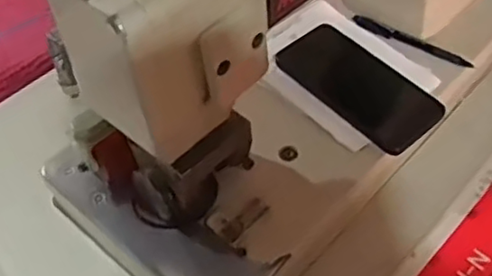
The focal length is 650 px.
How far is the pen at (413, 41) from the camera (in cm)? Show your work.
Opposite edges: (352, 18), (472, 68)
True size across the view: about 14.0 cm
Apparent size = sqrt((472 - 352)^2 + (68 - 18)^2) = 130 px
Depth = focal length * true size / apparent size = 650 * 14.0 / 130 = 70.0 cm
